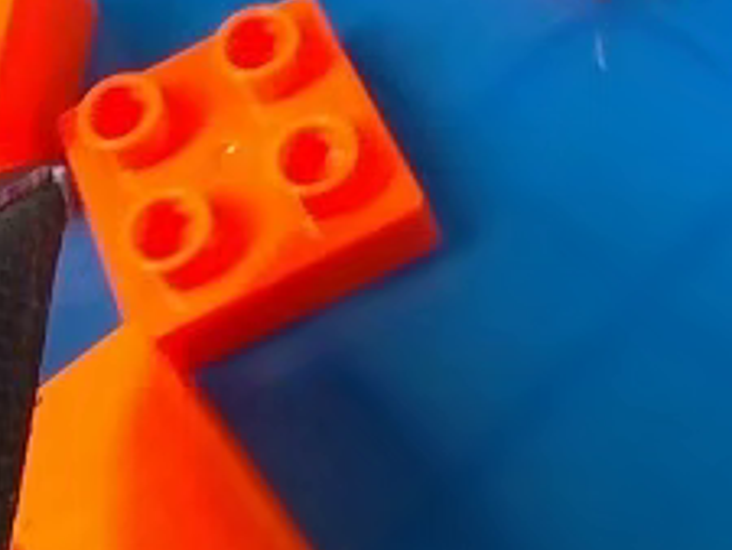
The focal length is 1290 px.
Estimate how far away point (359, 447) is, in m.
0.123
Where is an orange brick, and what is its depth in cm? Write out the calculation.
Position in the image: (248, 190)
Edge pixels: (102, 251), (374, 111)
Size in the image = √((374 − 102)² + (251 − 111)²) = 306 px
Actual size ≈ 3.0 cm
Distance = focal length × actual size / size in the image = 1290 × 3.0 / 306 = 12.6 cm
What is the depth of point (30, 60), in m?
0.142
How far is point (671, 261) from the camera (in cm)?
12.7
